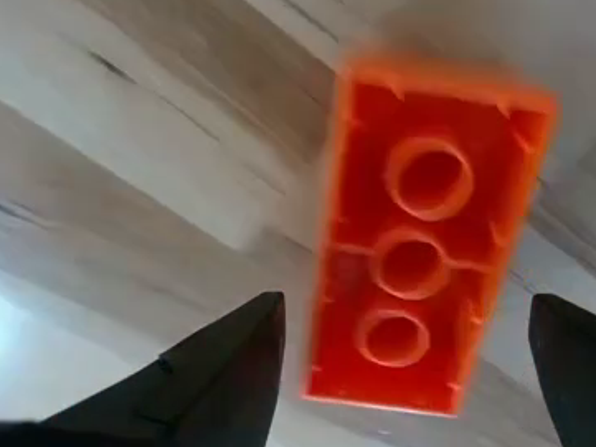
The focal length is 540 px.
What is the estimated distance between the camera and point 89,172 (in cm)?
12.1

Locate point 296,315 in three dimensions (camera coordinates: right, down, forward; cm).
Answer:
(0.0, 2.3, 13.2)

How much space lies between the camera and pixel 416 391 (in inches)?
4.20

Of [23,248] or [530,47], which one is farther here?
[23,248]

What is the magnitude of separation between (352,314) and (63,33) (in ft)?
0.252

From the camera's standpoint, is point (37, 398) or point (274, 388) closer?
point (274, 388)

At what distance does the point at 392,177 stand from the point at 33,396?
122 millimetres

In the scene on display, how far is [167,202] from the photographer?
122 mm

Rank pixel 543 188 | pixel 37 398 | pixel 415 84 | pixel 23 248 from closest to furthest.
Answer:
pixel 415 84
pixel 543 188
pixel 23 248
pixel 37 398

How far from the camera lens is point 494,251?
9.1 cm

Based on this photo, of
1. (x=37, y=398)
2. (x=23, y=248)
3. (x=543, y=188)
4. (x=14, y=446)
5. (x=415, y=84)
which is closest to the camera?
(x=14, y=446)

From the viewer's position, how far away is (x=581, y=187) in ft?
0.356

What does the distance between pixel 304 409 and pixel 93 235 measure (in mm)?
71

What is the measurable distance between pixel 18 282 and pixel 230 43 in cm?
7.8

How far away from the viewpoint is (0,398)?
155mm

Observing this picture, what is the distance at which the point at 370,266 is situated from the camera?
96 millimetres

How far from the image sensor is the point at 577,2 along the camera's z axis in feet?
0.305

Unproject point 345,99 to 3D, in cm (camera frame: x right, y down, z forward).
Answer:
(0.8, -1.9, 8.4)

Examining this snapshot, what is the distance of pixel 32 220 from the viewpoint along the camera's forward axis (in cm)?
12.8

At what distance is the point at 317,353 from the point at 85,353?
0.231ft

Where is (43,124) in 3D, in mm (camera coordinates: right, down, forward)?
(-51, -20, 117)

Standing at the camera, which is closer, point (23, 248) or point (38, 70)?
point (38, 70)

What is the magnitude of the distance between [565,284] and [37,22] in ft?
0.408
